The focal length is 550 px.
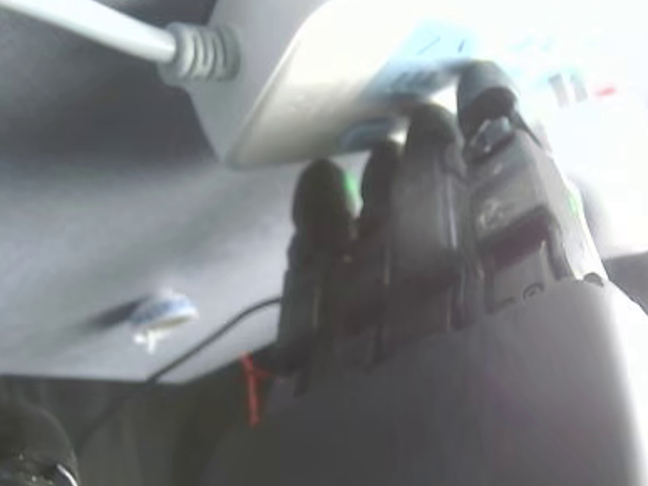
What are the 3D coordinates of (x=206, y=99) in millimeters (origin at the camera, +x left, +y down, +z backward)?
(32, -38, -150)

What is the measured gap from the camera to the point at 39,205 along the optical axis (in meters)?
0.194

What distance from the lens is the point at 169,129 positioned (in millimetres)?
190

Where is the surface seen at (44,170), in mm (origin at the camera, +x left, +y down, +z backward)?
(90, -23, -178)

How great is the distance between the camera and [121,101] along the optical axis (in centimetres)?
16.5

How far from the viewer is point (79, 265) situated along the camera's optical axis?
257 millimetres

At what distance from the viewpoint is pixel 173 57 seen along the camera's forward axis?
5.00 inches

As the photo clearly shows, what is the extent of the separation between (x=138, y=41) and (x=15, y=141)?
65mm

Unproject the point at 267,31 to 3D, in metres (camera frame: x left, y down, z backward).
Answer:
(0.013, -0.047, -0.124)

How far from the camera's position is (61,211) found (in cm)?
20.6

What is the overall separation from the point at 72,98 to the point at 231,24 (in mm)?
52

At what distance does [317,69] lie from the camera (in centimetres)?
13.1

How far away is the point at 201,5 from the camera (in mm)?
143

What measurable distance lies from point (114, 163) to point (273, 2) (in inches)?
3.82

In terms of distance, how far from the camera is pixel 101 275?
0.923ft
